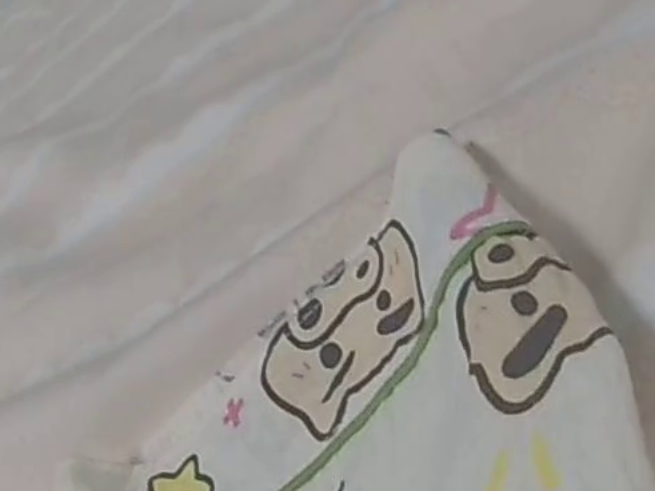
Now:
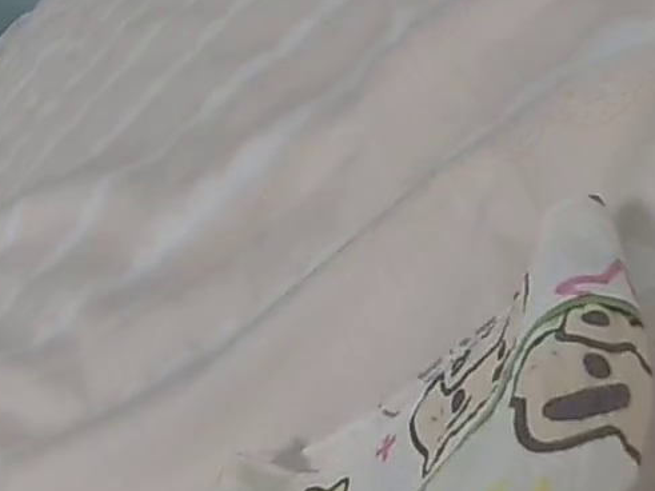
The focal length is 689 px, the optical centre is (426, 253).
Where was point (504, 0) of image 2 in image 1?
out of view
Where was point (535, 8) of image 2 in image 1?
out of view
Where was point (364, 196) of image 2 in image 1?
[330, 173]
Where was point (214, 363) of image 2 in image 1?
[128, 352]
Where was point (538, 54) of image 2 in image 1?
[553, 27]
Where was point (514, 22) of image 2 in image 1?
out of view
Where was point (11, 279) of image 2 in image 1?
out of view
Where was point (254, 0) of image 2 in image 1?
out of view
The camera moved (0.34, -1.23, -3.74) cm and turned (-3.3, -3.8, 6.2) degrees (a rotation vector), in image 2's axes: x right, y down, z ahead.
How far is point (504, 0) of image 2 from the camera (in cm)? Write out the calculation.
Same point in image 1: out of view, so can't triangulate
Depth by eye ≈ 23.2 cm
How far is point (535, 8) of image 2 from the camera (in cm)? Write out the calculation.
Same point in image 1: out of view, so can't triangulate
Depth by eye ≈ 22.1 cm
